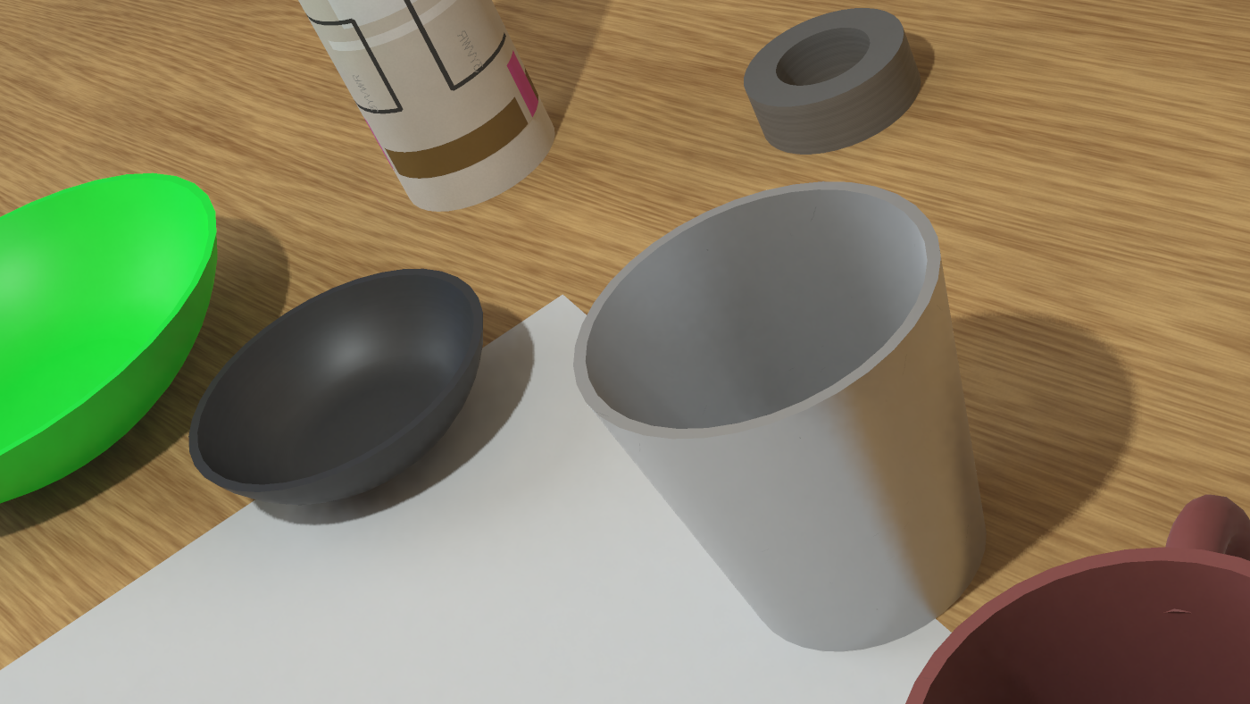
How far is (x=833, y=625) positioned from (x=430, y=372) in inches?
7.84

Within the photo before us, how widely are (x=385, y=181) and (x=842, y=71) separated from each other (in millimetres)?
180

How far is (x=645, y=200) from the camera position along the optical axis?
2.108 ft

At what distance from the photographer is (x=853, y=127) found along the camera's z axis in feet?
2.02

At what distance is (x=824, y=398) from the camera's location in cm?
39.4

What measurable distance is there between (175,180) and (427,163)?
0.307 ft

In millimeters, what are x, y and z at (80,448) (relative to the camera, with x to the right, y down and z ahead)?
(-172, 31, 615)

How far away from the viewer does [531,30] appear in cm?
77.4

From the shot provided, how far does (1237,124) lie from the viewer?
550 millimetres

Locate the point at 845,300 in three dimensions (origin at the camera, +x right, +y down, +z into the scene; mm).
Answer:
(53, -12, 468)

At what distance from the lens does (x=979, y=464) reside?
48.6cm

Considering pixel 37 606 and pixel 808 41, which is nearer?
pixel 37 606

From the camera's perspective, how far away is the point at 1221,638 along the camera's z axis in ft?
1.09

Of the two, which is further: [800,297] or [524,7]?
[524,7]

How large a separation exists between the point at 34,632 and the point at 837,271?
0.28 m

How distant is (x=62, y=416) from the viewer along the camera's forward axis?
1.954ft

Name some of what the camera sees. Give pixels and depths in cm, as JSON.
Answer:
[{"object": "bowl", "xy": [341, 389], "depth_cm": 61.6}]

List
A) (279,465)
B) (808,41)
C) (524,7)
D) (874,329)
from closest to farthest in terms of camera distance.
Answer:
1. (874,329)
2. (279,465)
3. (808,41)
4. (524,7)
